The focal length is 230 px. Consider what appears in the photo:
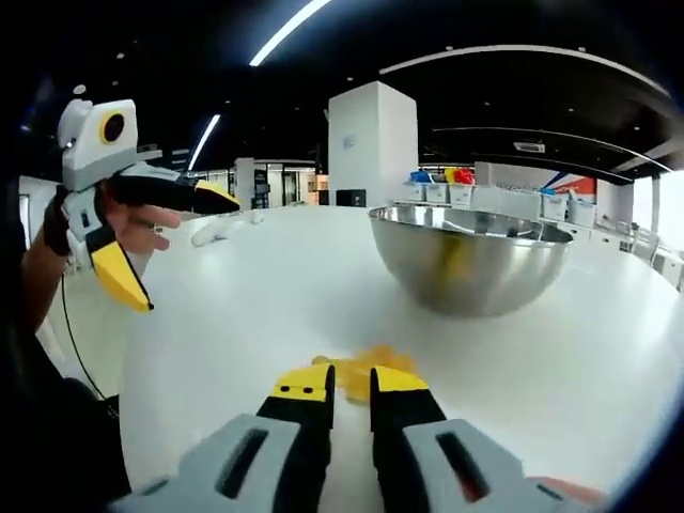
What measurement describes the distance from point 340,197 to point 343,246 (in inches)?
100.78

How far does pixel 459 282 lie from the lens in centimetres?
12.7

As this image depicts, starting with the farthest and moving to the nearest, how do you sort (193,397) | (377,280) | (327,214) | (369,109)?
(369,109)
(327,214)
(377,280)
(193,397)

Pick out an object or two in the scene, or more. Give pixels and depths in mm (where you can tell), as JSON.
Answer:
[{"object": "steel bowl", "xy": [470, 259], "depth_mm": 114}, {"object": "yellow QQ candy", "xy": [364, 370]}, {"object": "tabletop", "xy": [235, 310], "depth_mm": 199}]

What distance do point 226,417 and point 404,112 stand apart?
11.997ft

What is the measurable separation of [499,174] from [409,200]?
6136 mm

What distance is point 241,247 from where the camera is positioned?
0.452 metres

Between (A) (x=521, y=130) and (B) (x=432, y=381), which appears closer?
(B) (x=432, y=381)

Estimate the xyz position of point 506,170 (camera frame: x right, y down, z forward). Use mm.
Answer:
(5308, -3004, 6052)

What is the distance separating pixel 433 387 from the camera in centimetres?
11.3

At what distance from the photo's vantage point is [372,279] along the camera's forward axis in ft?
0.926

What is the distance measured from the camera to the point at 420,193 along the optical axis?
249.4cm

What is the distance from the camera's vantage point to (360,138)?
277.0 centimetres

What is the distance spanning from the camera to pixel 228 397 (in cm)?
9.9

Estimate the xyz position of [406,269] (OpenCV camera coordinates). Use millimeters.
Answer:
(38, 9, 156)

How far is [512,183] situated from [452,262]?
8.415m

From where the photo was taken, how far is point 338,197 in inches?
115.40

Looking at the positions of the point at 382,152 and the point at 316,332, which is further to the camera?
the point at 382,152
